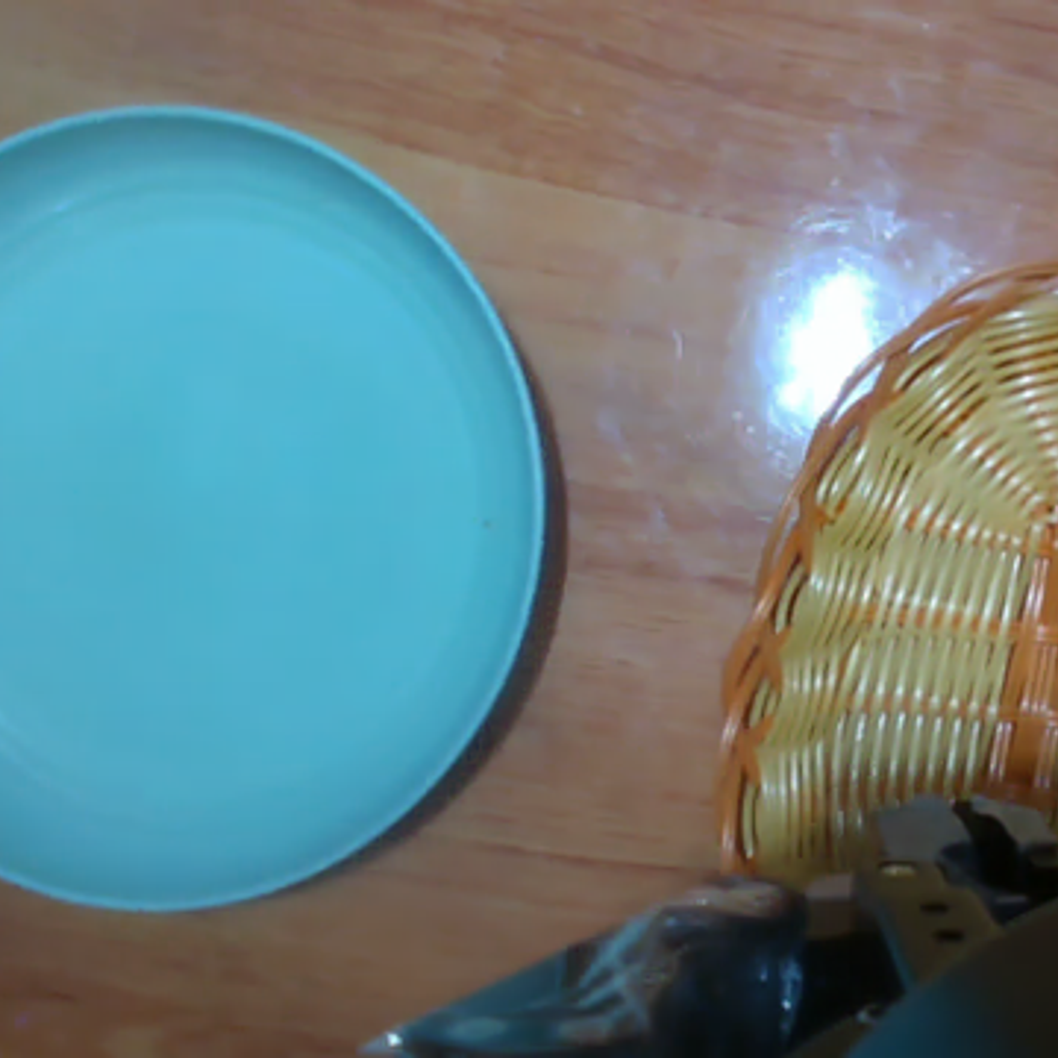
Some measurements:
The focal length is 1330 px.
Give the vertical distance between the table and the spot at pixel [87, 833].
0.016 m
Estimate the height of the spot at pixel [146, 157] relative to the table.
0.017 m
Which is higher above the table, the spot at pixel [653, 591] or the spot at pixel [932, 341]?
the spot at pixel [932, 341]
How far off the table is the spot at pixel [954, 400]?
0.019 m
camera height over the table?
0.347 m
